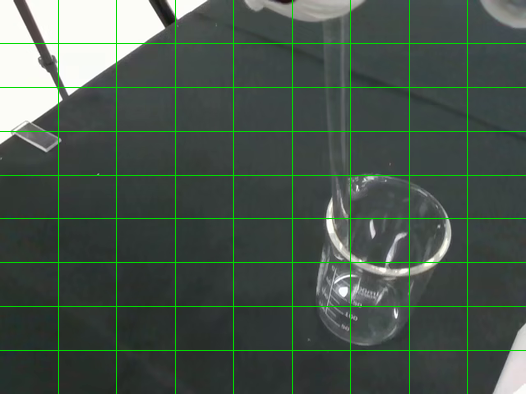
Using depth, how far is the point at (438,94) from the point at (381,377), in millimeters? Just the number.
296
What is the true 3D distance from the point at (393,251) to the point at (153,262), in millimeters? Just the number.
170
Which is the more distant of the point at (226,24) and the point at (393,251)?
point at (226,24)
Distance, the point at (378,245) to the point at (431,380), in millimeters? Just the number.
89
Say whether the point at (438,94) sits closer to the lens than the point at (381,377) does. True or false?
False.
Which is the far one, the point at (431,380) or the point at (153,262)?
point at (153,262)
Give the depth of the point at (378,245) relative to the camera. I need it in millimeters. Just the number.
326
